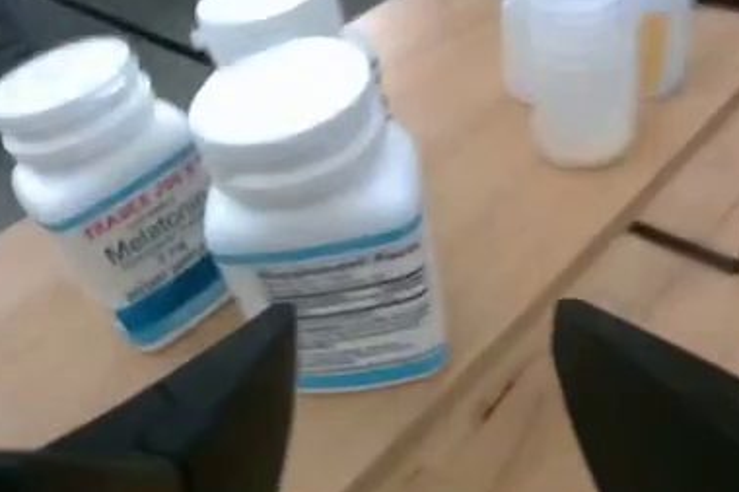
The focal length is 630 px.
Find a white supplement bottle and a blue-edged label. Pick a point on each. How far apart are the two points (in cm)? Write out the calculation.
White supplement bottle: at (111, 181), depth: about 16.3 cm
Blue-edged label: at (356, 282), depth: about 15.6 cm
Offset across the image: about 6.9 cm
Depth offset = 16.3 - 15.6 = 0.7 cm
Distance = sqrt(offset across the image^2 + depth offset^2) = sqrt(6.9^2 + 0.7^2) = 6.9 cm
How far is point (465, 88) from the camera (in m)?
0.272
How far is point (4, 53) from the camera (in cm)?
317.8
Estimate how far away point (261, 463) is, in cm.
8.3
